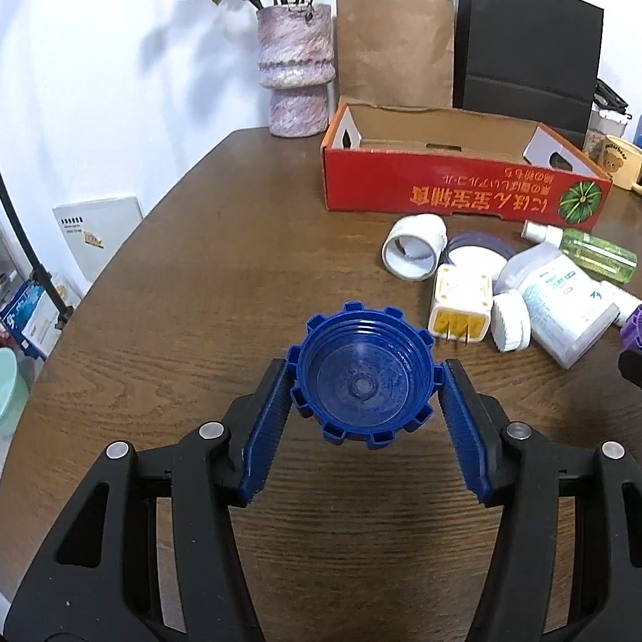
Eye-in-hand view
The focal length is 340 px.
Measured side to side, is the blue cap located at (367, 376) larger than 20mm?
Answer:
yep
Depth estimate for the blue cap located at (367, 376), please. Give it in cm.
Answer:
11.9cm
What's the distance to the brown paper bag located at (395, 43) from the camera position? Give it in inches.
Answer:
18.4in
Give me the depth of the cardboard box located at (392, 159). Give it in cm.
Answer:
30.2cm
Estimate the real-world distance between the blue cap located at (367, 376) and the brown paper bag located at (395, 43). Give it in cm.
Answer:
55.4cm
